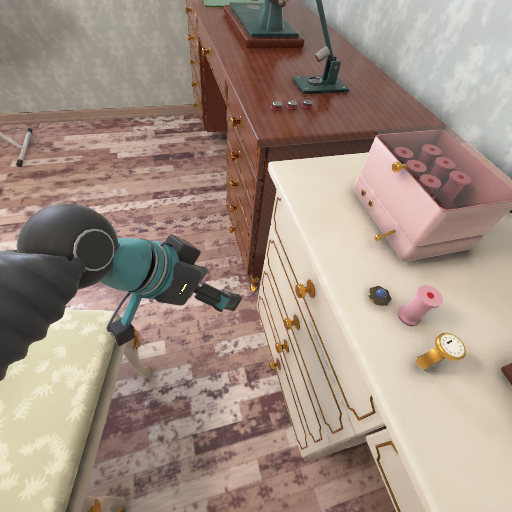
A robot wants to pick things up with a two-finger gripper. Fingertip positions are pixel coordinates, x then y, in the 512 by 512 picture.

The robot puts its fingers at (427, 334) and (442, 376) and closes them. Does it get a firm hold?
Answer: Yes

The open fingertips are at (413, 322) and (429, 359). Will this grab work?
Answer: No

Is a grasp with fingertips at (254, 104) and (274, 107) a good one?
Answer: No

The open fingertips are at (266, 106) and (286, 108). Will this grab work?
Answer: Yes

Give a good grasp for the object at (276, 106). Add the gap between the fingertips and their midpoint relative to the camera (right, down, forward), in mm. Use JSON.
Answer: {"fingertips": [[267, 106], [285, 108]], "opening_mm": 50, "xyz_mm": [55, -403, 820]}

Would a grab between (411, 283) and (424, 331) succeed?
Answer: Yes

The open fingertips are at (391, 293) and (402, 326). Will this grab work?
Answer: No

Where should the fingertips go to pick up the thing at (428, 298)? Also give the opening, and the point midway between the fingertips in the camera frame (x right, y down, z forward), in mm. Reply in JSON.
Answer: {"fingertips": [[402, 292], [435, 320]], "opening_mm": 55, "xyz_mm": [234, 72, 435]}

